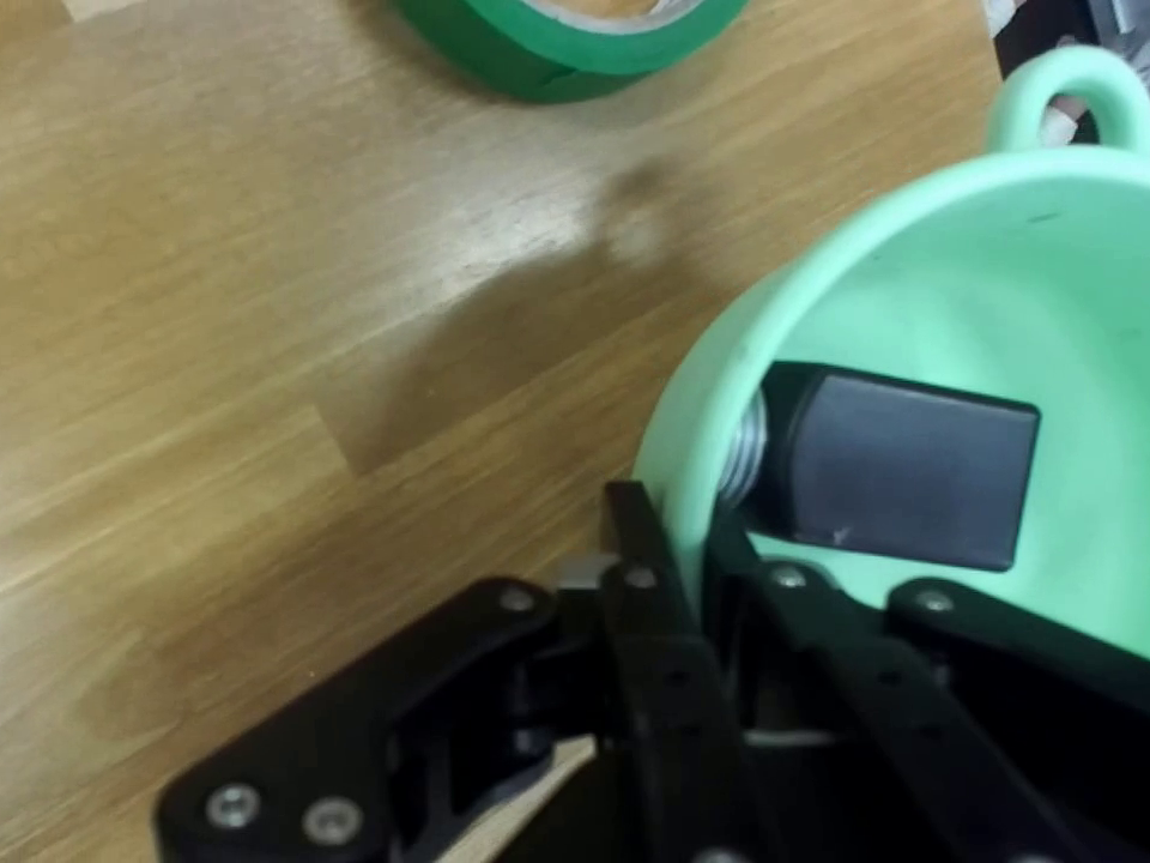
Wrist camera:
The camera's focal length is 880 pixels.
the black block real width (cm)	3.3
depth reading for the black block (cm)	16.7
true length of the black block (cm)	5.4
